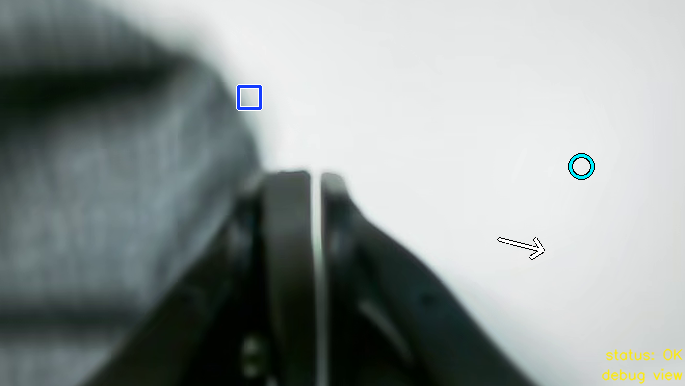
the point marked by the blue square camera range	16.2 cm
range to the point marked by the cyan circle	15.5 cm
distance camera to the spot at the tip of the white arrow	14.8 cm
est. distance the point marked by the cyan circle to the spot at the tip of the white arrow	2.6 cm
